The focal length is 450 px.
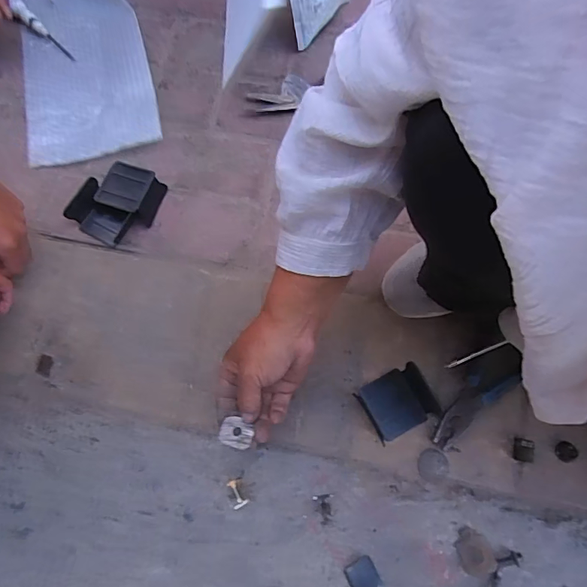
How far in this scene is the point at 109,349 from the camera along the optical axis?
56.3 centimetres

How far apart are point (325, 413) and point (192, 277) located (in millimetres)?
244

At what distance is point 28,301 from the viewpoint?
0.573 meters

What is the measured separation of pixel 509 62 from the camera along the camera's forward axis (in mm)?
170

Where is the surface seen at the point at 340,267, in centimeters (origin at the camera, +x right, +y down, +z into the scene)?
(4.1, -2.3, 38.7)

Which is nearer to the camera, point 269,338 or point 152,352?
point 269,338

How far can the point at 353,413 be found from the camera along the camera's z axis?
0.547 metres

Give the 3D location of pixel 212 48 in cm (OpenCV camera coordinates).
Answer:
(-12.9, -38.7, 70.0)

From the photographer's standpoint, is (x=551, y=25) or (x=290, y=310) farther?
(x=290, y=310)

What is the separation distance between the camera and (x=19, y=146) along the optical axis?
637mm

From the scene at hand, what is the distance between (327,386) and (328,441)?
6.4 cm

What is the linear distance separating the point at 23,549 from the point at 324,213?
1.622 ft

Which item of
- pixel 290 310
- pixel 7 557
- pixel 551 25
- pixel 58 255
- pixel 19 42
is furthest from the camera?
pixel 19 42

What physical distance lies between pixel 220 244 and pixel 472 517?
0.451m

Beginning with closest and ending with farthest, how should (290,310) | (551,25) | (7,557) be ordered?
(551,25), (290,310), (7,557)

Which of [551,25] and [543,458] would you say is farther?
[543,458]

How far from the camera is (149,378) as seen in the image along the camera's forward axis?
0.550 metres

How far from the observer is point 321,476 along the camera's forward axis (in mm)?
521

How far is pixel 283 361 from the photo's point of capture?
0.421 metres

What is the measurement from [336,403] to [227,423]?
15.3 centimetres

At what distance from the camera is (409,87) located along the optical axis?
0.232 meters

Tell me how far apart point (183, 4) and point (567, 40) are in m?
0.726

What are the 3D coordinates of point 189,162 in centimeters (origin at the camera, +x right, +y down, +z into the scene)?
(-15.2, -19.0, 64.4)
